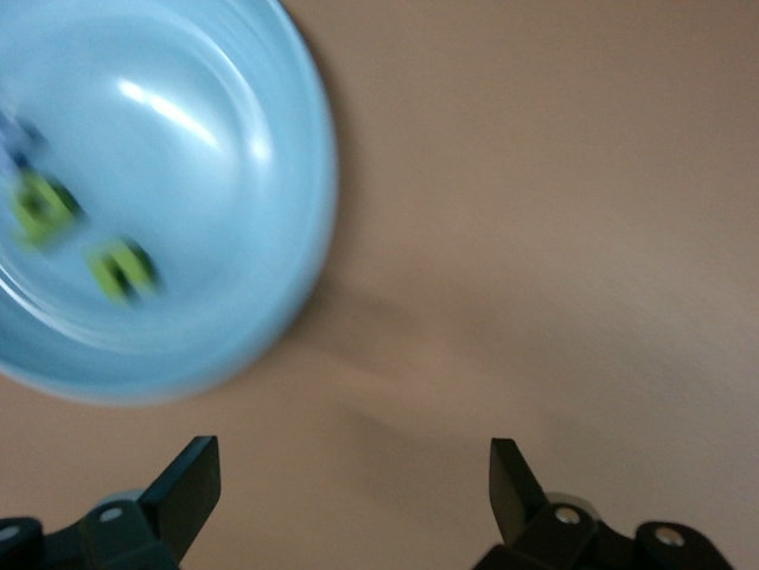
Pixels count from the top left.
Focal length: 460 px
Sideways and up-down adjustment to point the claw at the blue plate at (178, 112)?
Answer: Left: 79 millimetres / up: 136 millimetres
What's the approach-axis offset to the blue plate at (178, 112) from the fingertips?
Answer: 46 millimetres
